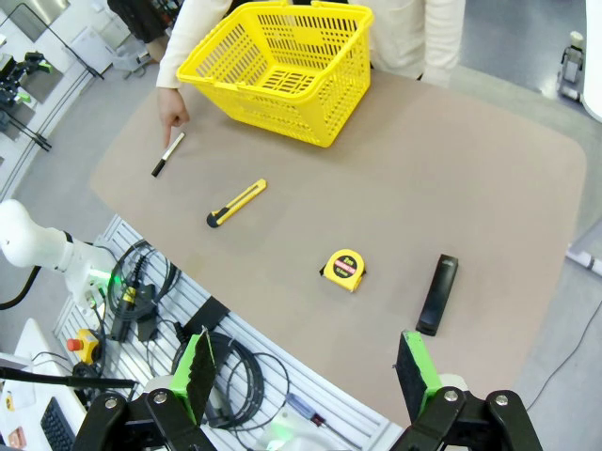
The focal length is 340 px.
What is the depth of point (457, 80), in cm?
170.7
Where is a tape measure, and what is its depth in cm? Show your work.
Pixel: (345, 268)
Endpoints: (329, 258), (361, 276)
Apparent size = sqrt((361 - 329)**2 + (276 - 258)**2) = 37 px
True size ~ 6.0 cm
Depth = focal length * true size / apparent size = 340 * 6.0 / 37 = 55.1 cm
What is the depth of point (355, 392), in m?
0.478
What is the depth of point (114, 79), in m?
3.069
